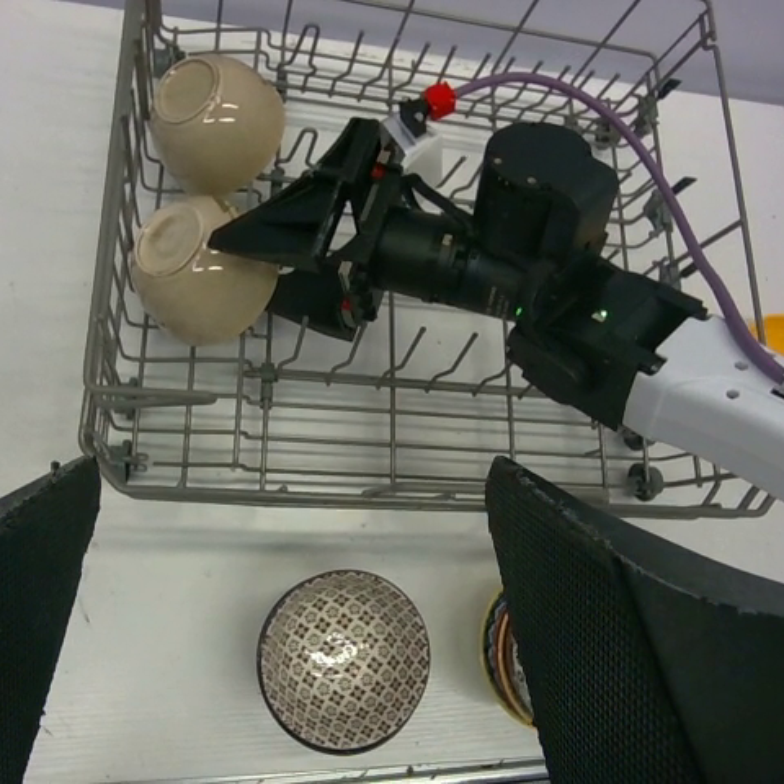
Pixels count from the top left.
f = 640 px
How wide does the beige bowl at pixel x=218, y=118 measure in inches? 3.9 inches.
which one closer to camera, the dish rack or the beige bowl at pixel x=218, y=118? The beige bowl.
